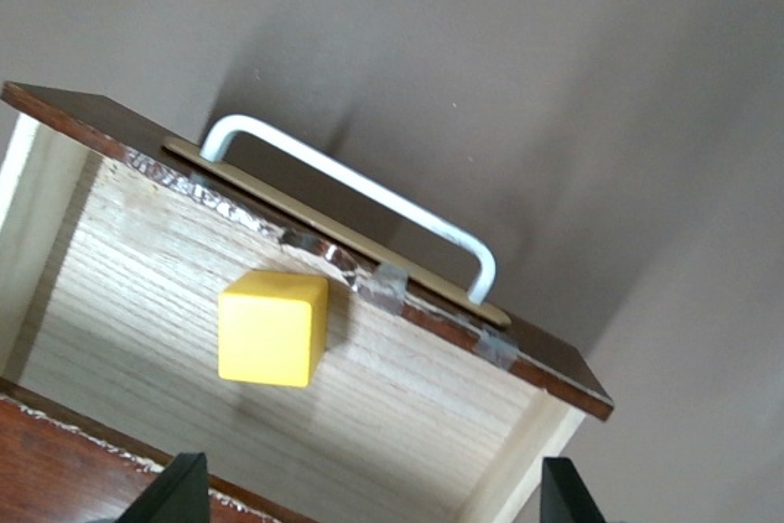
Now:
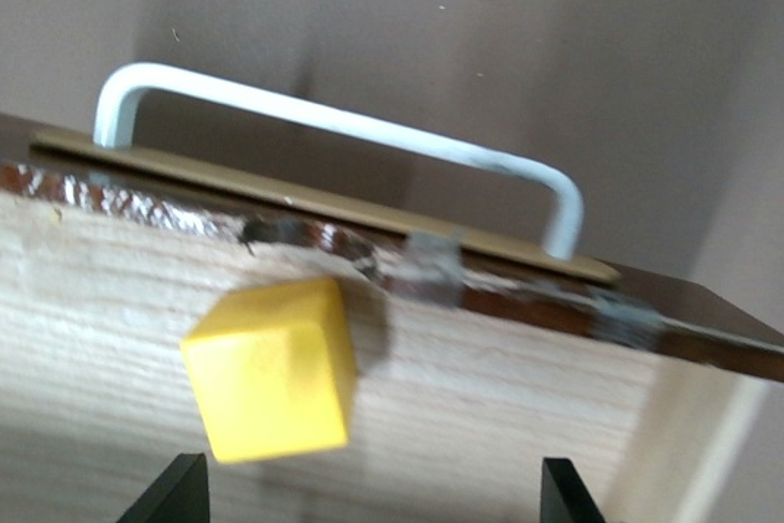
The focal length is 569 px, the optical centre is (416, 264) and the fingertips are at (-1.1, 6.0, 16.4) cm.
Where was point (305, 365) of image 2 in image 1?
[294, 330]
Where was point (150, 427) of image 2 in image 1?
[170, 349]
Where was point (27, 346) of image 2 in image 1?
[104, 271]
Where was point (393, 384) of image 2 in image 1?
[347, 362]
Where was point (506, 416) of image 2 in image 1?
[420, 406]
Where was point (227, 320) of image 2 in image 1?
[250, 287]
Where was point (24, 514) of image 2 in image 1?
[61, 388]
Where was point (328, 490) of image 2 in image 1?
[283, 427]
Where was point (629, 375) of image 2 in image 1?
[512, 398]
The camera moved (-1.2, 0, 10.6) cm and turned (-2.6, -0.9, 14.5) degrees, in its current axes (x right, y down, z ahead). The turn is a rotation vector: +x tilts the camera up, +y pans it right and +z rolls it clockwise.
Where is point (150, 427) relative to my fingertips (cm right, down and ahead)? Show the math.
Same point in image 1: (170, 349)
Lens distortion: small
Corrected for the turn = (170, 349) rotated by (2.6, 0.9, -14.5) degrees = (208, 379)
Disparity in x = 208 - 150 = 58 px
Pixels from centre = 208 - 416 = -208 px
Depth = (focal length × move right - pixels from centre × move ahead) / disparity = (569 × (-1.2) - (-208) × 10.6) / 58 = (-682.8 - (-2204.8)) / 58 = 1522 / 58 = 26.2 cm
Right of the camera ≈ -12.4 cm
Down from the camera ≈ 7.6 cm
From the fingertips = (right, down, depth) - fingertips = (-12.4, 7.6, 26.2) - (-1.1, 6.0, 16.4) = (-11.3, 1.6, 9.8) cm
Is that point where the fingertips would close? no
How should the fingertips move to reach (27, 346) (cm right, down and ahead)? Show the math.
Same point in image 1: (104, 271)
Lens distortion: small
Corrected for the turn = (104, 271) rotated by (2.6, 0.9, -14.5) degrees = (125, 321)
Disparity in x = 125 - 27 = 98 px
Pixels from centre = 125 - 416 = -291 px
Depth = (focal length × move right - pixels from centre × move ahead) / disparity = (569 × (-1.2) - (-291) × 10.6) / 98 = (-682.8 - (-3084.6)) / 98 = 2401.8 / 98 = 24.5 cm
Right of the camera ≈ -17.0 cm
Down from the camera ≈ 3.6 cm
From the fingertips = (right, down, depth) - fingertips = (-17.0, 3.6, 24.5) - (-1.1, 6.0, 16.4) = (-15.9, -2.4, 8.1) cm
Is that point where the fingertips would close? no
